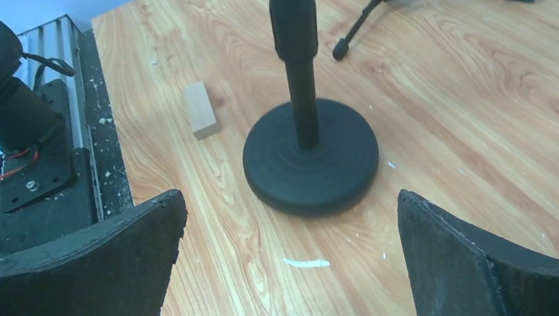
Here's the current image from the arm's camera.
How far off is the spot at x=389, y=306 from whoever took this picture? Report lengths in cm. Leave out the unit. 22.3
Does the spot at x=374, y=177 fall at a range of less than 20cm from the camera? No
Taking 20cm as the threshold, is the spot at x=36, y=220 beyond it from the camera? Yes
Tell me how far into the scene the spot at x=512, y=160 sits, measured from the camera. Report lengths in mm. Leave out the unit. 261
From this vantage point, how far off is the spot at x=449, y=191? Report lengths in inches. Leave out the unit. 10.2
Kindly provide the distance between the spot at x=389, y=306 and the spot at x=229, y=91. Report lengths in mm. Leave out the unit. 274
